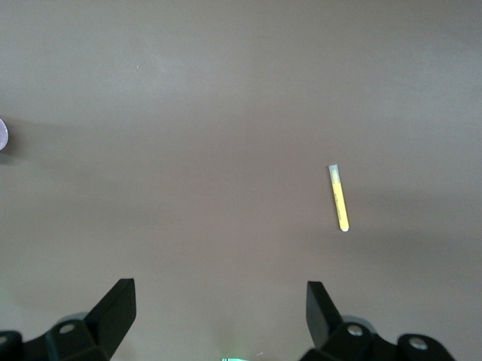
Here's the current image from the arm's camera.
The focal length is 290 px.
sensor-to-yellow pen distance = 55 centimetres
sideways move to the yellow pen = Right 20 centimetres
